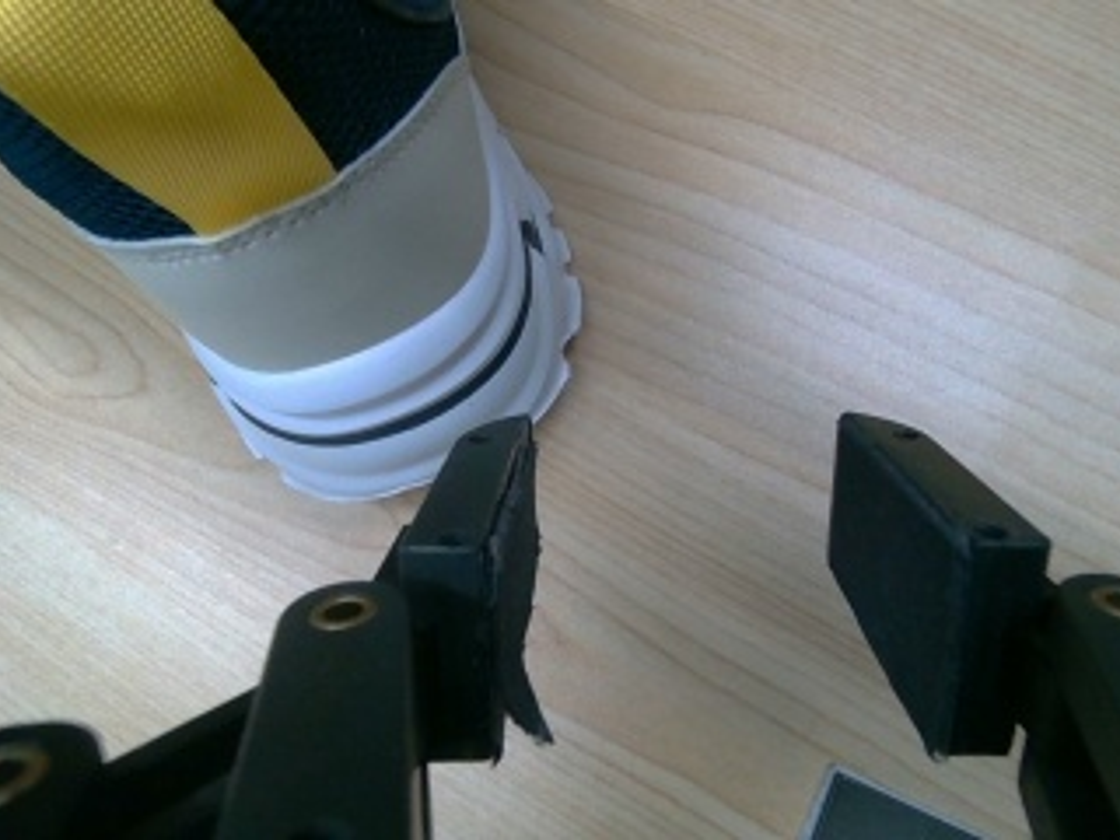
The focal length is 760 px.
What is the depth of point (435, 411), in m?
0.14
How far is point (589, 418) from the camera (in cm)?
17.4
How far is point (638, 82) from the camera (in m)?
0.19
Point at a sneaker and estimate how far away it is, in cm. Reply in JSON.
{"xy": [260, 141], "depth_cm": 8.9}
